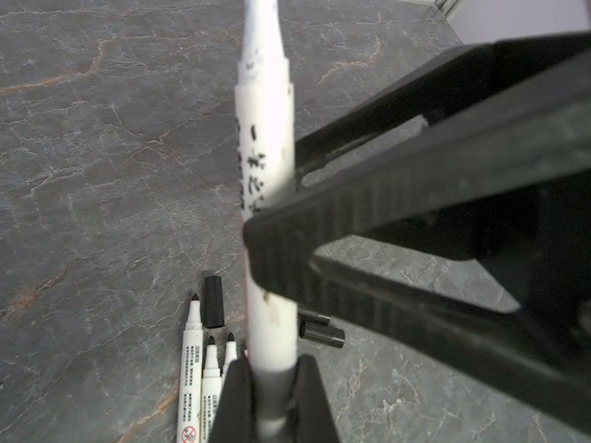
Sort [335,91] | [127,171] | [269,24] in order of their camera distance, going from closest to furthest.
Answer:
1. [269,24]
2. [127,171]
3. [335,91]

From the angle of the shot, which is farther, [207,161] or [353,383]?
[207,161]

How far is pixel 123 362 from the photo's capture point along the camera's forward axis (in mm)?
216

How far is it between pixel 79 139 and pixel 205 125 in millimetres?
111

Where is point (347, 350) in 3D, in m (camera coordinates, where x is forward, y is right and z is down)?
(0.286, 0.041, 0.097)

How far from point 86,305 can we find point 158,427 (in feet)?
0.287

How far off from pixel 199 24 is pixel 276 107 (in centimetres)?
37.2

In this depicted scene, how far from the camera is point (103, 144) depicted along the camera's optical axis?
26.3 centimetres

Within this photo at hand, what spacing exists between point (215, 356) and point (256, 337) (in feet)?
0.550

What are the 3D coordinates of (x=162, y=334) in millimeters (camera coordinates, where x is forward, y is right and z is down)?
(232, -95, 74)

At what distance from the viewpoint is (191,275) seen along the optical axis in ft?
0.837

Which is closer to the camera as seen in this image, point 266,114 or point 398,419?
point 266,114

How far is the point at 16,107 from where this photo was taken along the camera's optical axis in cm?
24.5

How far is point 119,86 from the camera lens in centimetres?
29.0

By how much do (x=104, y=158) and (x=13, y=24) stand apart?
6.29 inches

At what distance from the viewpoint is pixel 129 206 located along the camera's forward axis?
0.833 feet

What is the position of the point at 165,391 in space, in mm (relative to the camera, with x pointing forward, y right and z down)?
(220, -87, 104)

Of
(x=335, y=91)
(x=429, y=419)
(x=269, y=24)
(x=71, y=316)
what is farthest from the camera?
(x=335, y=91)

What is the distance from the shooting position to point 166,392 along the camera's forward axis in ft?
0.724

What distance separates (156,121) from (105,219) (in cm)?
10.2

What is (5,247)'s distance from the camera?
0.209m

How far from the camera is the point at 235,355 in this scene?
23.9 cm

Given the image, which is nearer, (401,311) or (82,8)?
(401,311)
